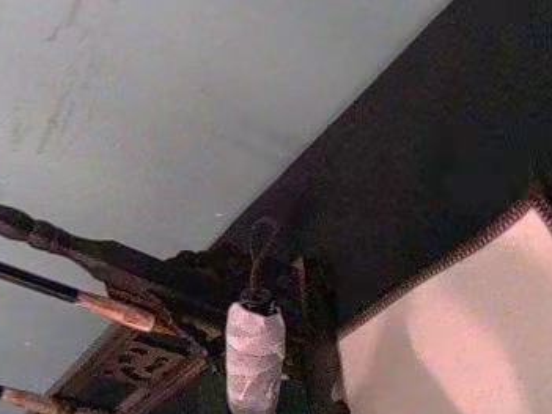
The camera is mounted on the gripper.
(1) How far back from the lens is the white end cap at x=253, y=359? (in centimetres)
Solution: Approximately 15.0 centimeters.
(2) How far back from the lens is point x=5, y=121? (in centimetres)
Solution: Approximately 41.5 centimeters.
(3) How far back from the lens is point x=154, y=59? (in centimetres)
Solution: Approximately 38.5 centimeters.
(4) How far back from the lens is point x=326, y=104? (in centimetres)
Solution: Approximately 42.1 centimeters.
